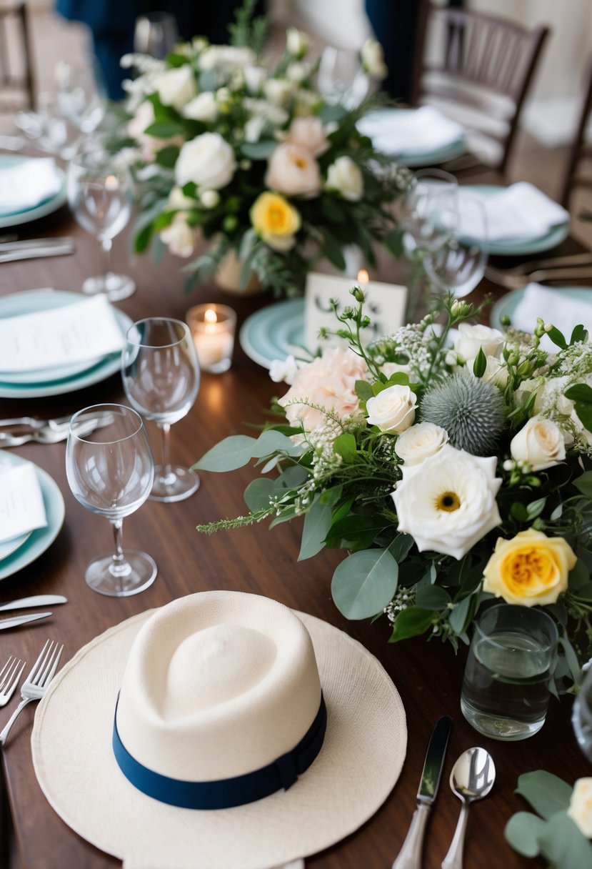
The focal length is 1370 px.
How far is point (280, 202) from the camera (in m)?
1.682
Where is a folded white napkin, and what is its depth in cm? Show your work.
Pixel: (511, 213)
Opposite edges: (460, 214), (568, 212)
Span in pixels = √((568 − 460)² + (214 − 212)²) = 108 px
Real span ≈ 15.5 cm
Distance = focal length × real span ÷ span in pixels = 1370 × 15.5 ÷ 108 = 196.6 cm
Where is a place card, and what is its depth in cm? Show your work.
Pixel: (339, 291)
Opposite edges: (305, 309), (406, 305)
Span in pixels = √((406 − 305)² + (309 − 305)²) = 101 px
Real span ≈ 12.2 cm
Distance = focal length × real span ÷ span in pixels = 1370 × 12.2 ÷ 101 = 165.5 cm
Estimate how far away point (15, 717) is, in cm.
121.8
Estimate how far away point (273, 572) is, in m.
1.369
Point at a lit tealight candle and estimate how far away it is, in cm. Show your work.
Pixel: (213, 335)
Opposite edges: (208, 304), (218, 373)
Span in pixels = √((218 − 208)² + (373 − 304)²) = 70 px
Real span ≈ 8.3 cm
Distance = focal length × real span ÷ span in pixels = 1370 × 8.3 ÷ 70 = 162.4 cm
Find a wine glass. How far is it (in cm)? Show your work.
Pixel: (111, 487)
Opposite edges: (103, 404), (123, 595)
Span in pixels = √((123 − 103)² + (595 − 404)²) = 192 px
Real span ≈ 18.3 cm
Distance = focal length × real span ÷ span in pixels = 1370 × 18.3 ÷ 192 = 130.6 cm
